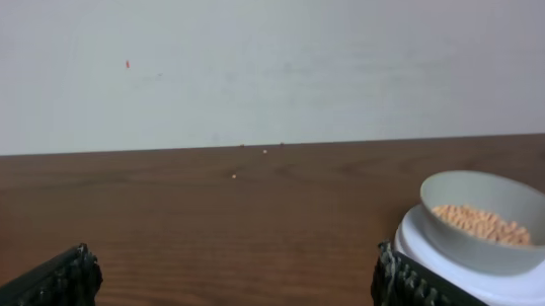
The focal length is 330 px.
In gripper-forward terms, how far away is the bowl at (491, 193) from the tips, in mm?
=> 226 mm in the pointing direction.
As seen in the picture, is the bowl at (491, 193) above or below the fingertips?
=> In the picture, the bowl at (491, 193) is above the fingertips.
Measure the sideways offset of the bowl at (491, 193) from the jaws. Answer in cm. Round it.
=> I'd say 27 cm to the right.
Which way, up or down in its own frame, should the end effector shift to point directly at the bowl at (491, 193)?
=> It's down.
